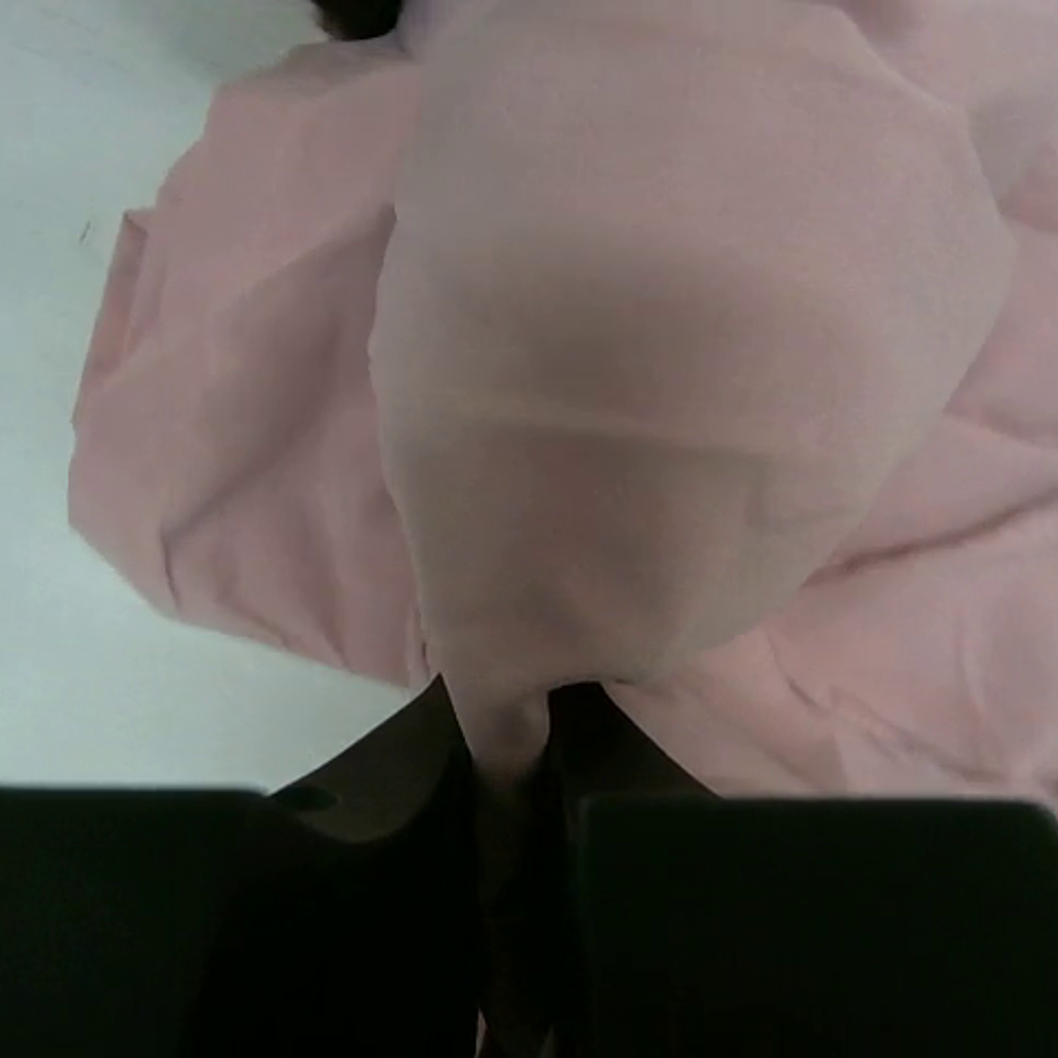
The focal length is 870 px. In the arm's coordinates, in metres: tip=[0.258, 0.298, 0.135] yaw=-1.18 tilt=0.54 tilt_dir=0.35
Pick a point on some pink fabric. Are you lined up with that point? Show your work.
Pink fabric: at (810, 397)
Spot straight below the gripper: (533, 463)
Error right in the picture: about 0.051 m
Error up in the picture: about 0.038 m
Picture right, in the arm's axes = (cos(yaw), sin(yaw)) = (cos(-1.18), sin(-1.18)) = (0.381, -0.925)
Picture up, in the arm's axes = (-sin(yaw), cos(yaw)) = (0.925, 0.381)
Move = error right * picture right + error up * picture up = 0.051 * (0.381, -0.925) + 0.038 * (0.925, 0.381) = (0.055, -0.033) m
Goal = tip + move = (0.258, 0.298) + (0.055, -0.033) = (0.313, 0.265) m
Distance to move = sqrt(0.055^2 + (-0.033)^2) = 0.064 m
Lined up (within 0.02 m)? 0.064 >= 0.02, so no
